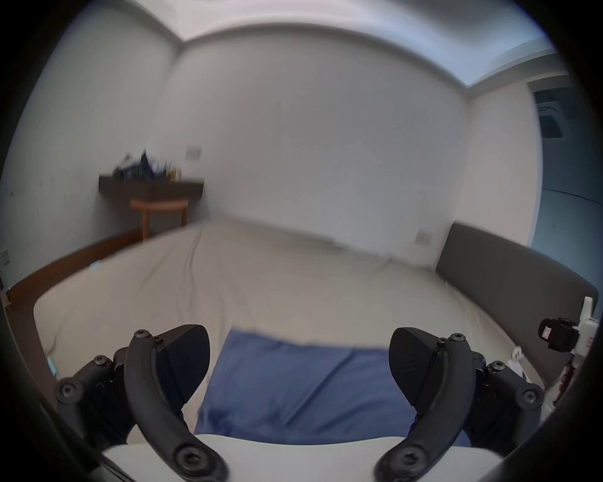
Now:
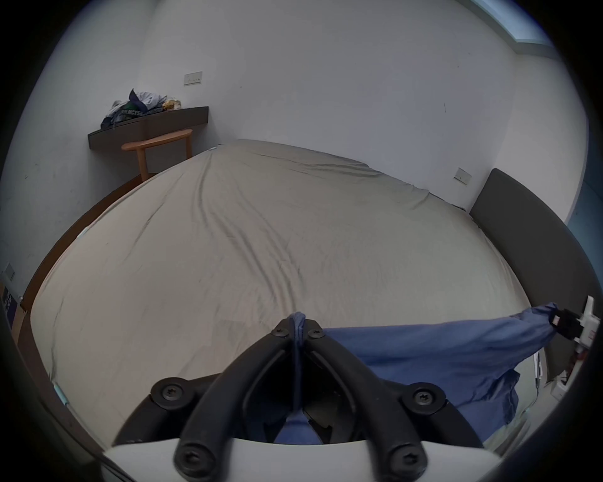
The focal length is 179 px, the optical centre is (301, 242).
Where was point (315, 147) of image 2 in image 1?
[290, 226]
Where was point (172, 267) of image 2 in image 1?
[169, 307]
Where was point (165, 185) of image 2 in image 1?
[165, 248]
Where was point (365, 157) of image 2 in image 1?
[333, 234]
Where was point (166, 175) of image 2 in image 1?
[166, 240]
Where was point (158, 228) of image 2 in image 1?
[159, 280]
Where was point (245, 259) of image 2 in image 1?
[220, 309]
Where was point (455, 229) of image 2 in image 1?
[414, 286]
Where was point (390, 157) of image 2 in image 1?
[355, 231]
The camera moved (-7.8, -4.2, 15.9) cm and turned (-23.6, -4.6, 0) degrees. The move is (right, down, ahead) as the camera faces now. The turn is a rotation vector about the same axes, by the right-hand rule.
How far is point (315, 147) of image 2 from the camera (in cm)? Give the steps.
Match in image 1: (290, 226)
Lens distortion: too large to triangulate
Depth ≈ 109.8 cm
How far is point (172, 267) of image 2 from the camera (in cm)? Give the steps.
Match in image 1: (169, 307)
Lens distortion: too large to triangulate
Depth ≈ 28.0 cm
